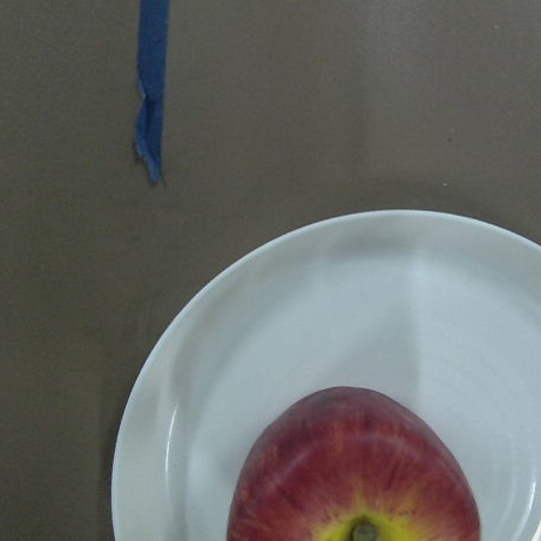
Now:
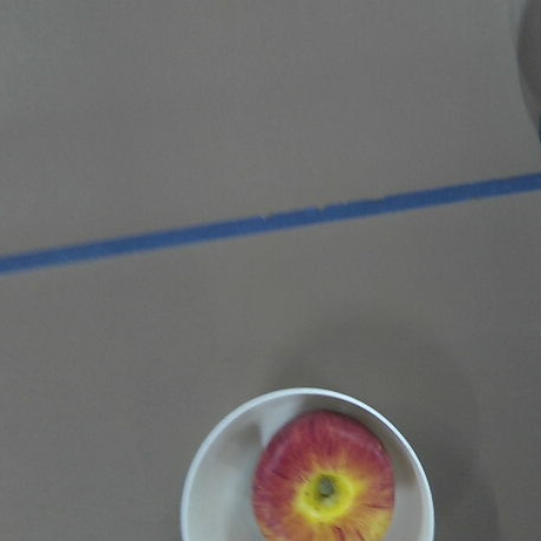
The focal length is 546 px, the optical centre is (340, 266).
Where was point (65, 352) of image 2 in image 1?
out of view
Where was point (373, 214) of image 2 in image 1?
out of view
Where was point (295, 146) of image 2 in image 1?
out of view
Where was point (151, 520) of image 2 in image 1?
out of view
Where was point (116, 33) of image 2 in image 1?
out of view
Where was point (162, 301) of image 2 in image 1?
out of view
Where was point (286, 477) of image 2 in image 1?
moved
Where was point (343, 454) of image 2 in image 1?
moved
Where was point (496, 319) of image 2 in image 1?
out of view
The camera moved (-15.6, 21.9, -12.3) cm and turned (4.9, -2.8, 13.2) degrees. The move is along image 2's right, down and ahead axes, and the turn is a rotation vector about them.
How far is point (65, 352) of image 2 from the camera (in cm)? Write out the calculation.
Same point in image 1: out of view, so can't triangulate
Depth: about 30.6 cm
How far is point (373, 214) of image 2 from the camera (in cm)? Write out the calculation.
Same point in image 1: out of view, so can't triangulate
Depth: about 30.9 cm
